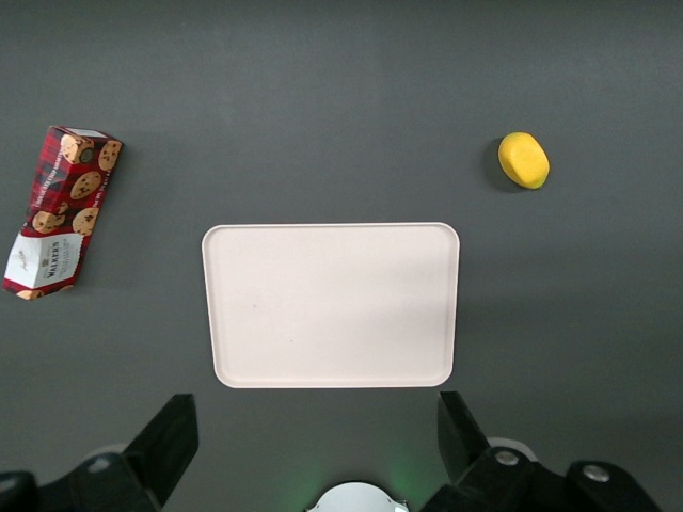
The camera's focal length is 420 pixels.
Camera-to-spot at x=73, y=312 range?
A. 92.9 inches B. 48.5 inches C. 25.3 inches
C. 25.3 inches

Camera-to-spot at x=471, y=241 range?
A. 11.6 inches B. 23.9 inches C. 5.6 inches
B. 23.9 inches

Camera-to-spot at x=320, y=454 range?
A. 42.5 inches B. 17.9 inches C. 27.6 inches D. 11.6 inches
C. 27.6 inches

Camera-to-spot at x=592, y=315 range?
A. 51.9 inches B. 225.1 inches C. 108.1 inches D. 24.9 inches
D. 24.9 inches

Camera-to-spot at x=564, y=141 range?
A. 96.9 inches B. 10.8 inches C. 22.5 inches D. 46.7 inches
C. 22.5 inches

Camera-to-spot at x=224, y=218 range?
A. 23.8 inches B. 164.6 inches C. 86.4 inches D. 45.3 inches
A. 23.8 inches

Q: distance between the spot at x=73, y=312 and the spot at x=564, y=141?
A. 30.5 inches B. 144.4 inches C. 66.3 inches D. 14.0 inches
A. 30.5 inches

